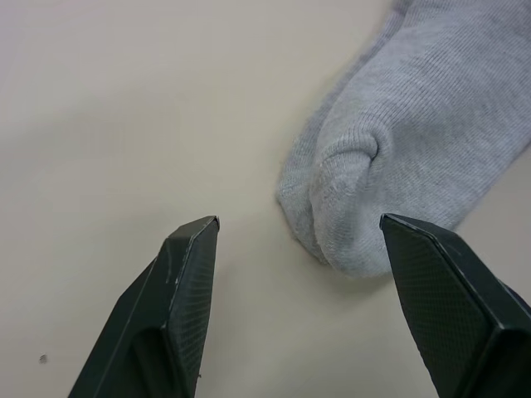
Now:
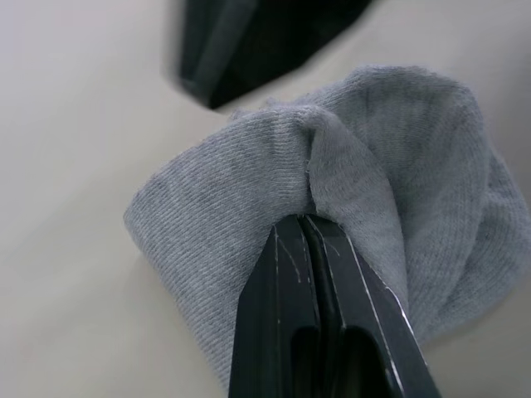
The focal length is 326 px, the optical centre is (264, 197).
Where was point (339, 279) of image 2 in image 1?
on the gripper
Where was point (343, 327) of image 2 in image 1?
on the gripper
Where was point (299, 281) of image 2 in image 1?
on the gripper
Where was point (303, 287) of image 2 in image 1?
on the gripper
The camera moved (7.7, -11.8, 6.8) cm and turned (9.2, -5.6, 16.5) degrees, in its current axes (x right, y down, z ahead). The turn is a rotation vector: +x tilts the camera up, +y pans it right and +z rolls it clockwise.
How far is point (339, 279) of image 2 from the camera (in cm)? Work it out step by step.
Match in image 1: it moves with the camera, so can't triangulate
Depth by eye ≈ 6.3 cm
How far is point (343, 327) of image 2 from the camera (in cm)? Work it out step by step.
Match in image 1: it moves with the camera, so can't triangulate
Depth by eye ≈ 5.6 cm
